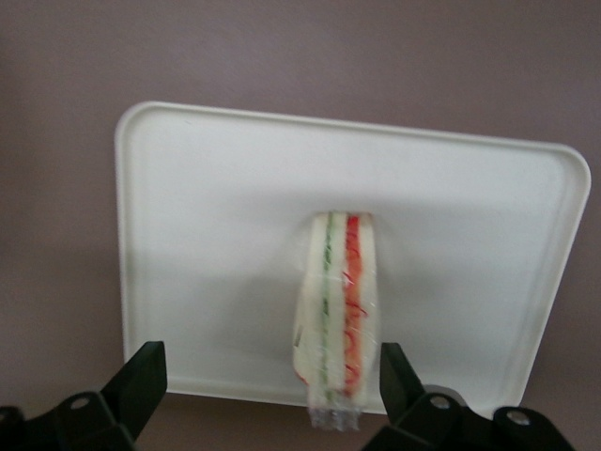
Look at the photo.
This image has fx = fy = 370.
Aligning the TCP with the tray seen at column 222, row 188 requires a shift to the left.
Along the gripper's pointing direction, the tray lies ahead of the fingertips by 15.1 cm.
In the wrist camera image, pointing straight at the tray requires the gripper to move up.
